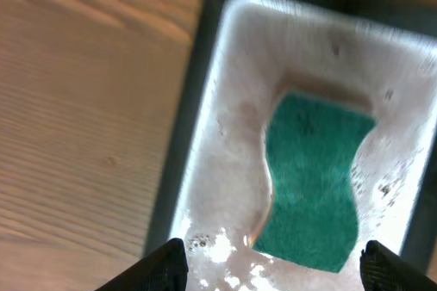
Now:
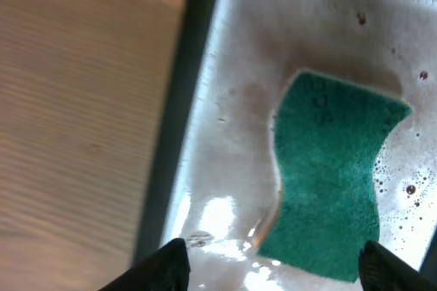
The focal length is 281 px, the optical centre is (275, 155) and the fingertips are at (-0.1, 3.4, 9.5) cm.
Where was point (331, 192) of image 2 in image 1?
[315, 192]
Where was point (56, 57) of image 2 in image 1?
[80, 84]
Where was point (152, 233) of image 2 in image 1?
[159, 236]
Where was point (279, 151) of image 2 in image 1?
[271, 159]
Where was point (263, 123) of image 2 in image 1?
[256, 136]
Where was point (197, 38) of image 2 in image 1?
[201, 67]
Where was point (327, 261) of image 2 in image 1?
[313, 253]
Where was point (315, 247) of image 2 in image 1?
[303, 241]
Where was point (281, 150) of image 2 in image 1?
[272, 158]
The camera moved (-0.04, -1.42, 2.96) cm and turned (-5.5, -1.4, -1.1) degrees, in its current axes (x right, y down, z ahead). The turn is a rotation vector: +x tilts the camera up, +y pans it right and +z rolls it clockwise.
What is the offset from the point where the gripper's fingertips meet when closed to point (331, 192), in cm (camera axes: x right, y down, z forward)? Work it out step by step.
Match in image 1: (315, 192)
Lens distortion: small
Corrected for the turn = (315, 192) rotated by (5.5, 1.4, 1.1) degrees = (321, 166)
Disparity in y = 166 - 192 = -26 px
Pixels from centre = 166 - 155 = 11 px
Depth = (focal length · move down - pixels from centre · move ahead) / disparity = (281 · (-1.42) - 11 · 2.96) / (-26) = (-399.02 - 32.56) / (-26) = -431.58 / (-26) = 16.6 cm
Right of the camera = (x - centre x) · depth / focal length = (331 - 275) · 16.6 / 281 = 3.3 cm
Down from the camera = (y - centre y) · depth / focal length = (192 - 155) · 16.6 / 281 = 2.2 cm
Offset = (right, down, depth) - fingertips = (3.3, 2.2, 16.6) - (-0.1, 3.4, 9.5) = (3.4, -1.2, 7.1) cm
Between the fingers? no
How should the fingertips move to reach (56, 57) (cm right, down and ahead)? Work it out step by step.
Match in image 1: (80, 84)
Lens distortion: small
Corrected for the turn = (80, 84) rotated by (5.5, 1.4, 1.1) degrees = (86, 52)
Disparity in x = 86 - 56 = 30 px
Pixels from centre = 86 - 275 = -189 px
Depth = (focal length · move right - pixels from centre · move ahead) / disparity = (281 · (-0.04) - (-189) · 2.96) / 30 = (-11.24 - (-559.44)) / 30 = 548.2 / 30 = 18.3 cm
Right of the camera ≈ -14.5 cm
Down from the camera ≈ -6.5 cm
Offset = (right, down, depth) - fingertips = (-14.5, -6.5, 18.3) - (-0.1, 3.4, 9.5) = (-14.4, -9.9, 8.8) cm
Between the fingers? no
